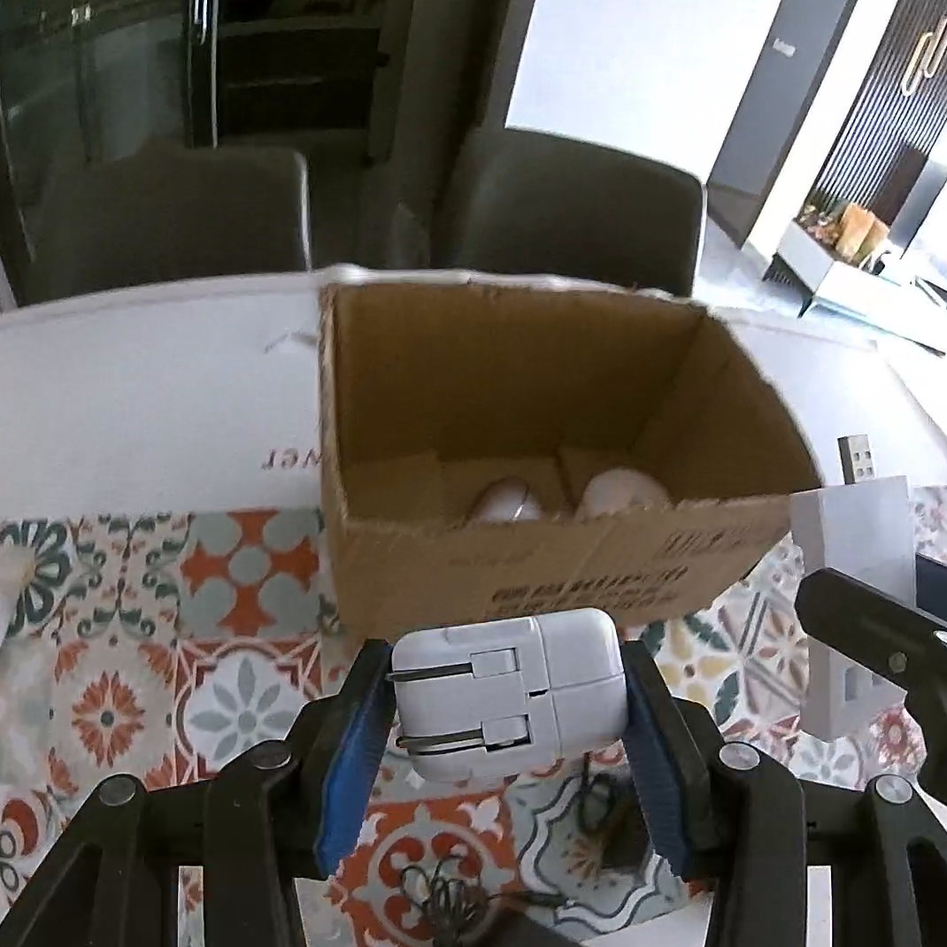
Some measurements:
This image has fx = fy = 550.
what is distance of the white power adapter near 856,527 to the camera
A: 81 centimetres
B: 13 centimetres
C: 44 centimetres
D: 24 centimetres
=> B
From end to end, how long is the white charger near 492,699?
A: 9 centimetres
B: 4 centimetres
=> B
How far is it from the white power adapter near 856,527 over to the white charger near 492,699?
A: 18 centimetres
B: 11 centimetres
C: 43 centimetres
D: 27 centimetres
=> B
